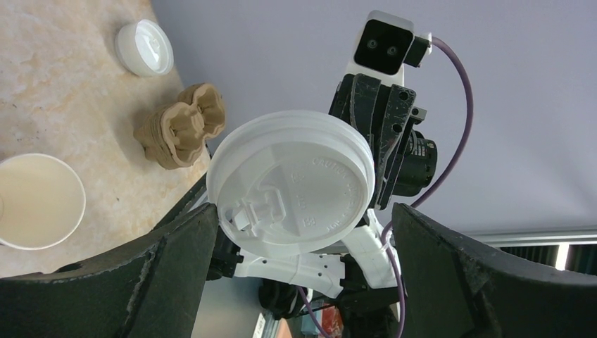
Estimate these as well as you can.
Query: What distance is the cup @ (42, 191) from the camera at?
Result: 32.8 cm.
Query: Tell me whether the cup @ (42, 191) is left or right of the end effector.
Result: I'd say left.
Query: What's the camera depth reading for the white sip lid @ (291, 172)?
Result: 14.5 cm from the camera.
Query: The white sip lid @ (291, 172) sideways from the fingers: how far?
Result: About 0.6 cm to the left, I think.
